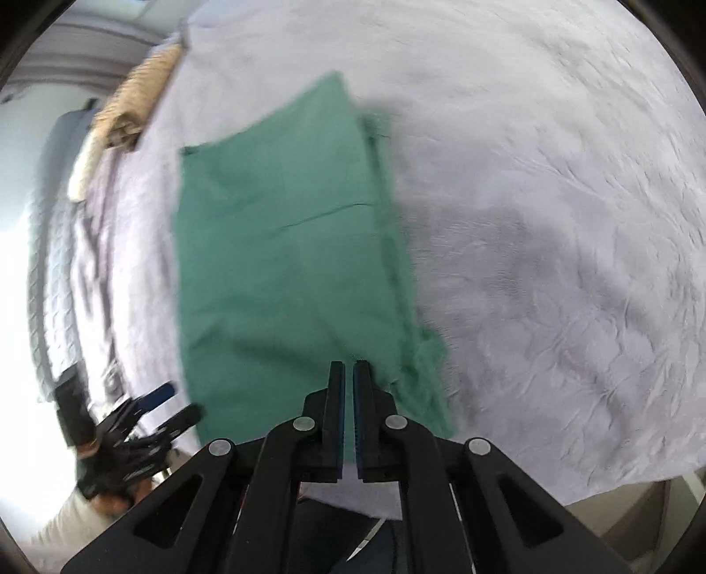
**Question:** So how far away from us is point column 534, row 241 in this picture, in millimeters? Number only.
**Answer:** 127

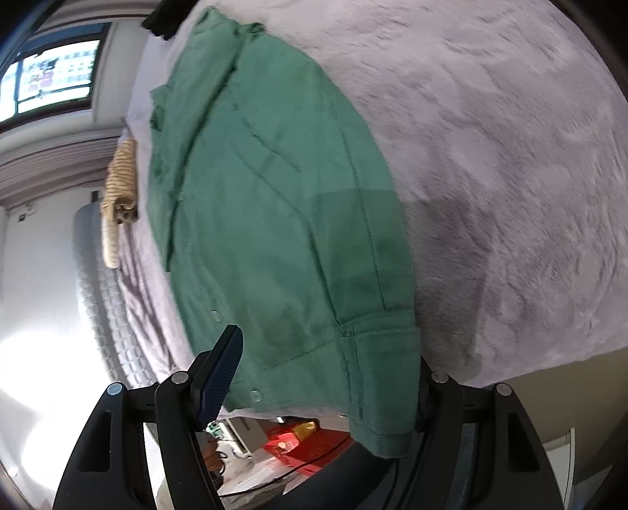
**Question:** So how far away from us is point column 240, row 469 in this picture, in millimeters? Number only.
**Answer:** 1341

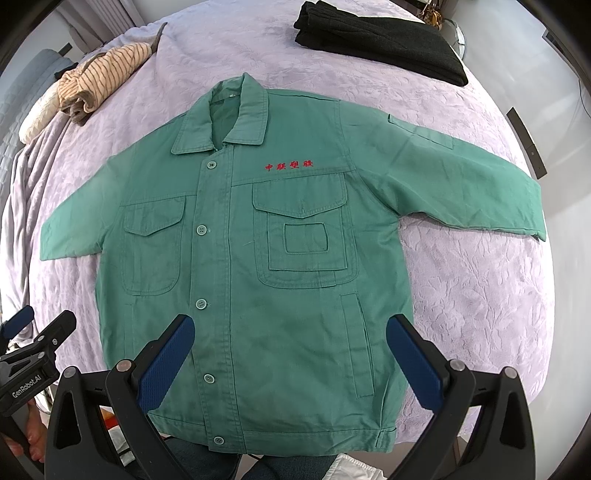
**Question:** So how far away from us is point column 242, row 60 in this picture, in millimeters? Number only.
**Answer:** 370

